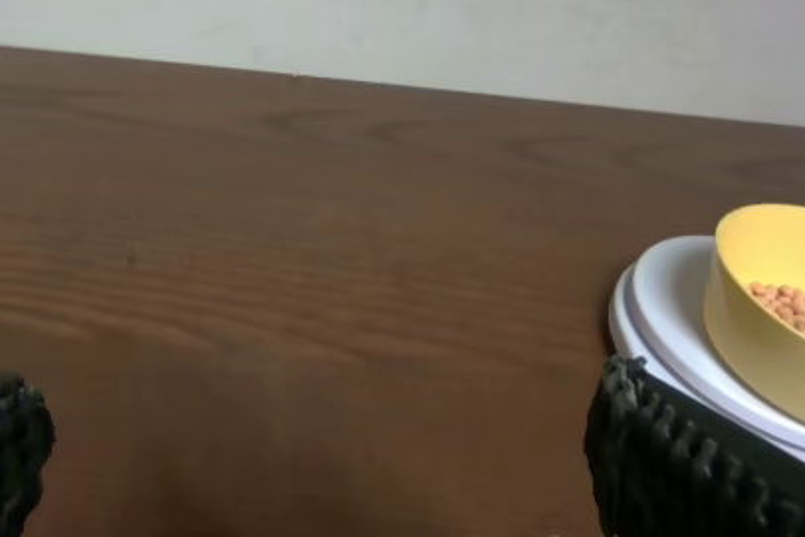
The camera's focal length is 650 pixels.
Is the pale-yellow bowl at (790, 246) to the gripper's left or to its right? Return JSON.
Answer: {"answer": "right"}
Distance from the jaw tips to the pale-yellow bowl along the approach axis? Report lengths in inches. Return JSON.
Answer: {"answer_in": 8.2}
